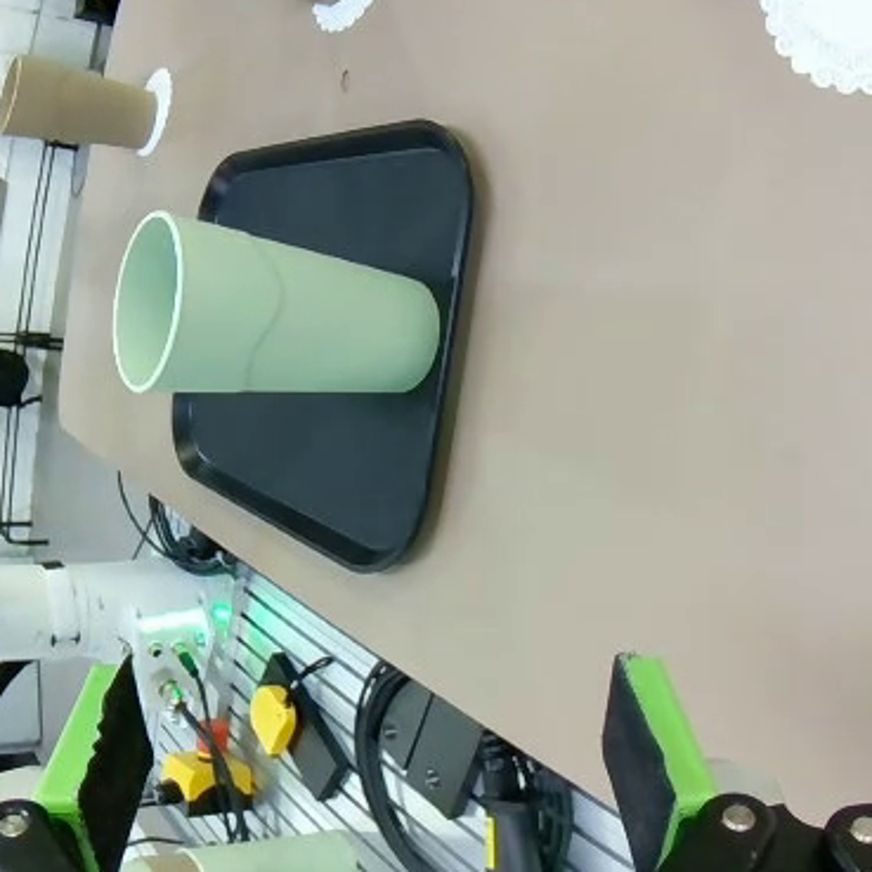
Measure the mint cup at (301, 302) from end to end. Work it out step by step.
Physical size ≈ 17.0 cm
Endpoints: (114, 302), (433, 302)
Apparent size = 433 − 114 = 319 px
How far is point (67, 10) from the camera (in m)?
3.859
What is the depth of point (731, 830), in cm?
9.0
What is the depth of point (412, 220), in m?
0.487
